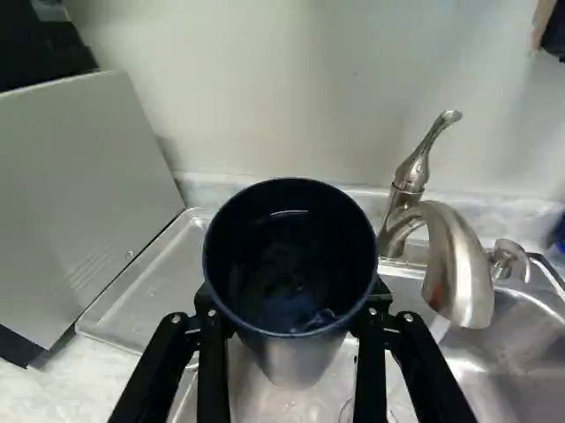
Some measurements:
Please report the distance between the lens and point (101,221). Use mm. Answer in a sentence. Answer: I'd say 337 millimetres.
Where in the image can you see the shallow metal tray? Answer: (146,285)
How far off is point (386,131) from whoever took this picture in mm? Tell me briefly. Answer: Maybe 388 millimetres.
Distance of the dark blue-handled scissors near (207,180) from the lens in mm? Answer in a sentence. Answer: No dark blue-handled scissors in view, so I can't say.
What depth does the camera see the dark cup near (296,357) at in mm? Tell me briefly. Answer: Close to 105 millimetres.
At which pixel can you see the faucet, and how far away, in mm? Answer: (455,265), 169 millimetres
